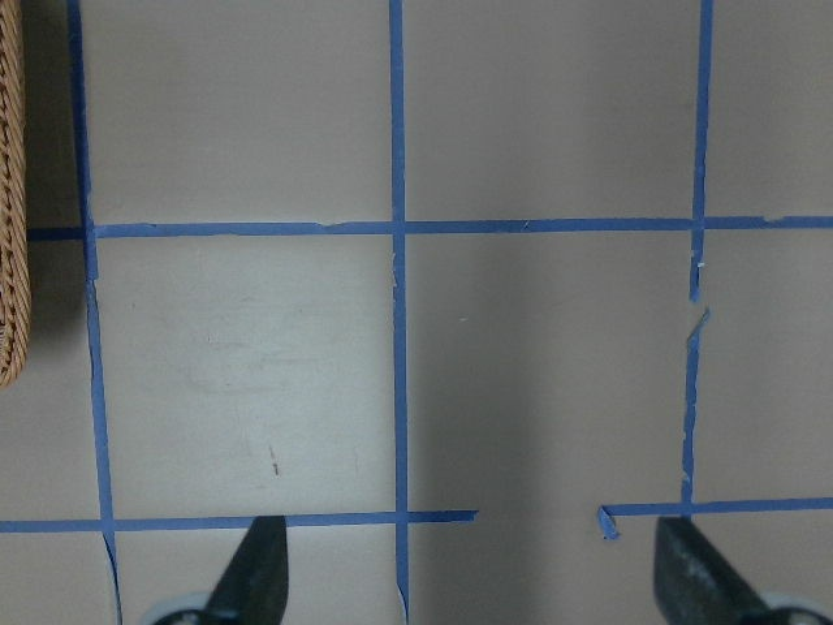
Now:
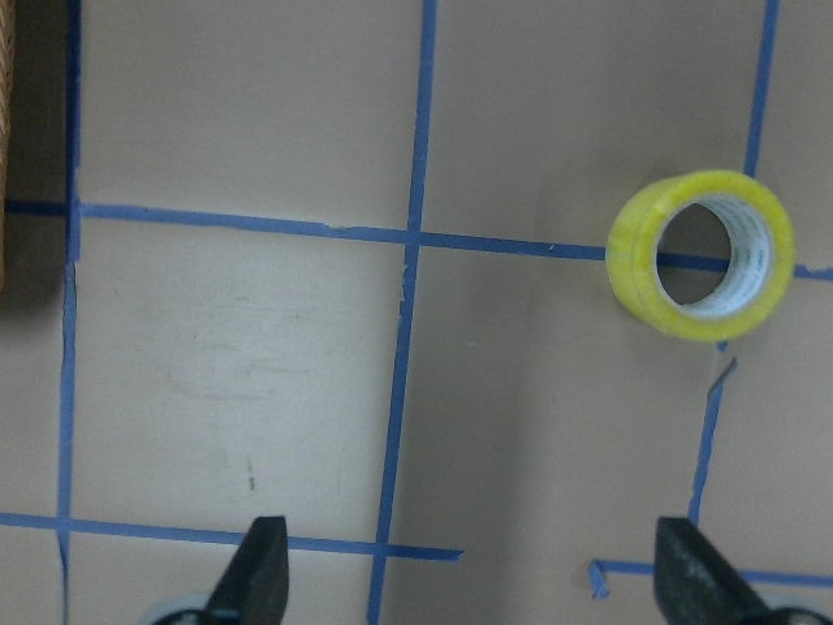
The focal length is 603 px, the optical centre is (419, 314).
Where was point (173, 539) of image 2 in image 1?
[208, 528]
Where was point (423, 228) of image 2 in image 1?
[407, 218]
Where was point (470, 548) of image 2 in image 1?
[482, 509]
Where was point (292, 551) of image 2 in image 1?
[318, 528]
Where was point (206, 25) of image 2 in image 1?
[192, 54]
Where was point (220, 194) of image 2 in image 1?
[220, 206]
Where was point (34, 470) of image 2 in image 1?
[75, 476]
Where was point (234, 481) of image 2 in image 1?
[259, 468]
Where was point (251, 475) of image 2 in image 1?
[274, 461]
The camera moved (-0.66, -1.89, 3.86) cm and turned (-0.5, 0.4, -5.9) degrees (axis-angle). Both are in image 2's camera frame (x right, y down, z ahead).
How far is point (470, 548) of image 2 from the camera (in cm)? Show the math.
Same point in image 1: (482, 509)
Lens distortion: small
Corrected for the turn = (482, 509) rotated by (0.5, -0.4, 5.9) degrees = (458, 508)
Disparity in y = 508 - 548 = -40 px
Pixels from centre = 508 - 314 = 194 px
Depth = (focal length * move down - pixels from centre * move ahead) / disparity = (603 * (-1.89) - 194 * 3.86) / (-40) = (-1139.67 - 748.84) / (-40) = -1888.51 / (-40) = 47.2 cm
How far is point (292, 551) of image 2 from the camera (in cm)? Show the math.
Same point in image 1: (318, 528)
Lens distortion: small
Corrected for the turn = (318, 528) rotated by (0.5, -0.4, 5.9) degrees = (293, 511)
Disparity in y = 511 - 551 = -40 px
Pixels from centre = 511 - 314 = 197 px
Depth = (focal length * move down - pixels from centre * move ahead) / disparity = (603 * (-1.89) - 197 * 3.86) / (-40) = (-1139.67 - 760.42) / (-40) = -1900.09 / (-40) = 47.5 cm
